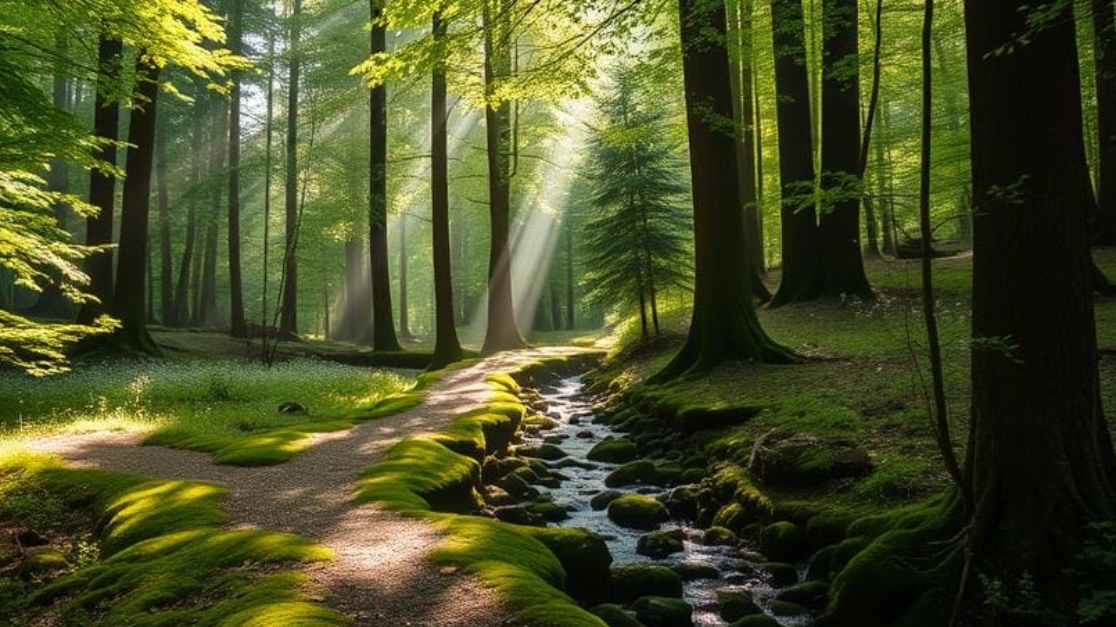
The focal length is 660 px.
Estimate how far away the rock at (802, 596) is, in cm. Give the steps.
Edges: (776, 597), (827, 597)
Physical size ≈ 36.8 cm
Size in pixels = 827 - 776 = 51 px
Distance from the camera = focal length × physical size / size in pixels = 660 × 36.8 / 51 = 476.2 cm
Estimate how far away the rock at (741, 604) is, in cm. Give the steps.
Edges: (717, 607), (760, 607)
Physical size ≈ 30.1 cm
Size in pixels = 760 - 717 = 43 px
Distance from the camera = focal length × physical size / size in pixels = 660 × 30.1 / 43 = 462.0 cm
